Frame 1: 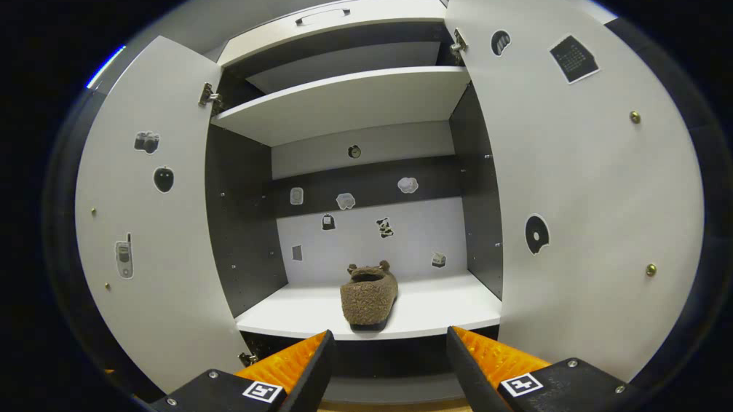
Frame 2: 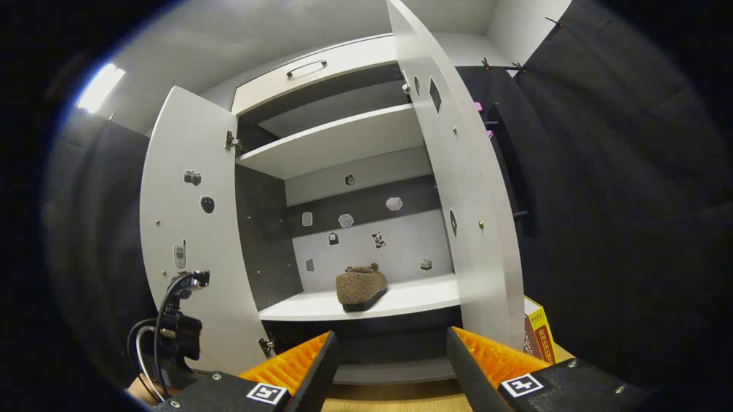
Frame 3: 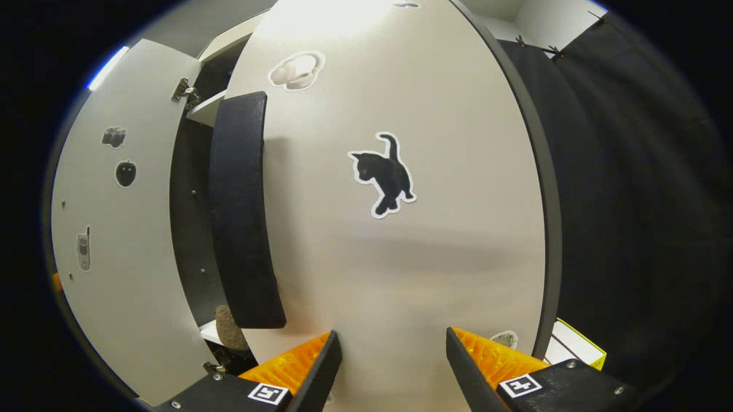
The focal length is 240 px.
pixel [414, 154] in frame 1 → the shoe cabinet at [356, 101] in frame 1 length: 24 centimeters
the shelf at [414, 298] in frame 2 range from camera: 47 centimeters
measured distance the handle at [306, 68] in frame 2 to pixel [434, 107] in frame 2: 54 centimeters
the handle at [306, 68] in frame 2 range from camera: 58 centimeters
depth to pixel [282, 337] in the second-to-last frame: 55 centimeters
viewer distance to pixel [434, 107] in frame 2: 27 centimeters
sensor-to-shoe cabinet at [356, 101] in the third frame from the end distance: 47 centimeters
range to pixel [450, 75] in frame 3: 14 centimeters
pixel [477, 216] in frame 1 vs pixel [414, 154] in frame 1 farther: pixel [414, 154] in frame 1
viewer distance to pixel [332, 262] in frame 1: 64 centimeters
